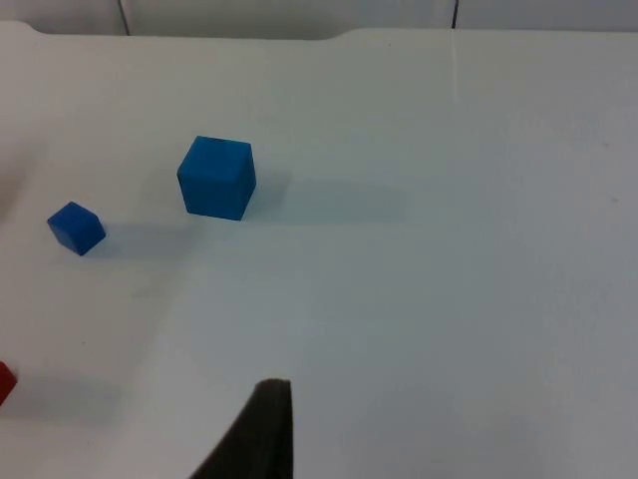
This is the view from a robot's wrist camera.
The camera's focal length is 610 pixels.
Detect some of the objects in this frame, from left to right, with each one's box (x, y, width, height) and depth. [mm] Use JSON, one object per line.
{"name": "small blue cube", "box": [48, 202, 58, 53], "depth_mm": 496}
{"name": "small blue cube", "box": [177, 136, 79, 85], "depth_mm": 497}

